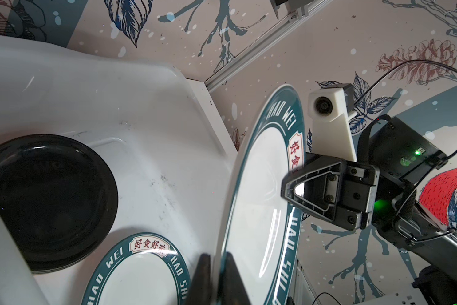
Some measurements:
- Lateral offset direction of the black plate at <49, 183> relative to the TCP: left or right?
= left
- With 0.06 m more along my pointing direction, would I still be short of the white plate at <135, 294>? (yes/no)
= yes
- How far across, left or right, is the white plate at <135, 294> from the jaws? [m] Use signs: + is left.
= +0.113
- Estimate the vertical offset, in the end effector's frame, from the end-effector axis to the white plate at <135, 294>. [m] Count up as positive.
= -0.229
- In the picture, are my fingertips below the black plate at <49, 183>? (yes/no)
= yes
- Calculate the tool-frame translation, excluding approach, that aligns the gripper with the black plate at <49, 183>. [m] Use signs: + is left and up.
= (+0.200, -0.066)
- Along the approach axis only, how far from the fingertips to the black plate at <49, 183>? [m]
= 0.147
